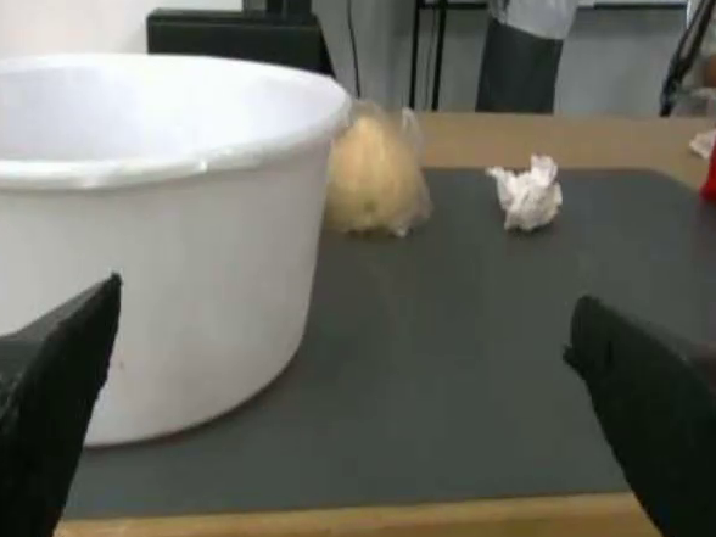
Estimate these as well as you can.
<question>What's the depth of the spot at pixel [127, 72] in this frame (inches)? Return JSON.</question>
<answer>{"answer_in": 14.1}</answer>
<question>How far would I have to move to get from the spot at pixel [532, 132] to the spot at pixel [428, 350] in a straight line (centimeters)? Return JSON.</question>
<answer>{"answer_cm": 52.7}</answer>
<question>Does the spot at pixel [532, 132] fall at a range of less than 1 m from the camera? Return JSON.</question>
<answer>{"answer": true}</answer>
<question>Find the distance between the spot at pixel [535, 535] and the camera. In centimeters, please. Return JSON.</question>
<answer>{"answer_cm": 22.2}</answer>
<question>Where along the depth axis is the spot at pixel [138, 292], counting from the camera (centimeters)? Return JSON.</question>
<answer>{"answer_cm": 19.2}</answer>
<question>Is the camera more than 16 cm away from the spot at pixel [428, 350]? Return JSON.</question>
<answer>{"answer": true}</answer>
